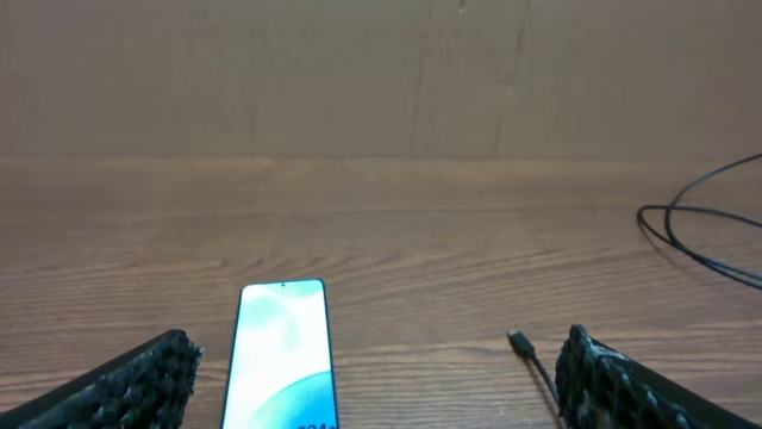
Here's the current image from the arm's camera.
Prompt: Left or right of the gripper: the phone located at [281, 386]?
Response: left

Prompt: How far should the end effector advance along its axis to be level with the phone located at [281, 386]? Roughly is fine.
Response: 5 inches

